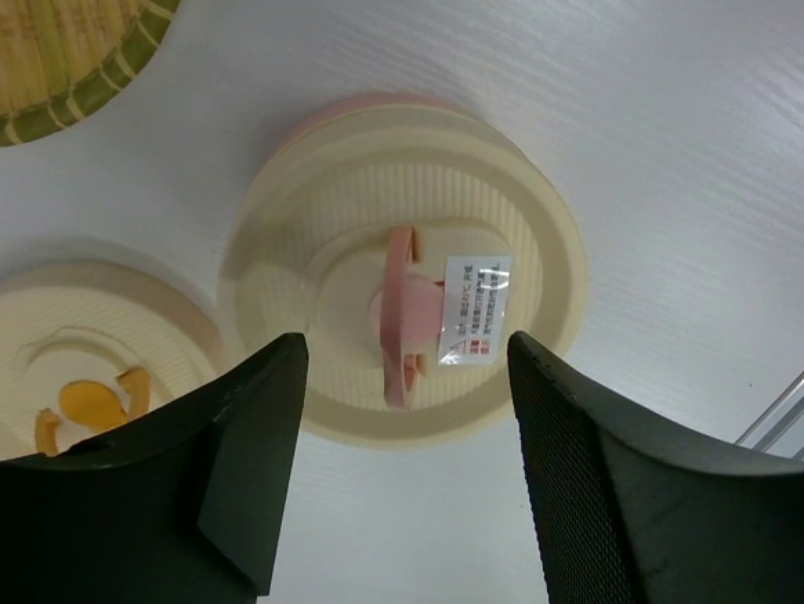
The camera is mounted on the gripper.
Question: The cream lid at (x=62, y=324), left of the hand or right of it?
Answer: Left.

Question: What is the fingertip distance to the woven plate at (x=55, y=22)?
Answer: 0.149 m.

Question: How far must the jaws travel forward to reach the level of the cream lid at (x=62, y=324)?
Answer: 0.041 m.

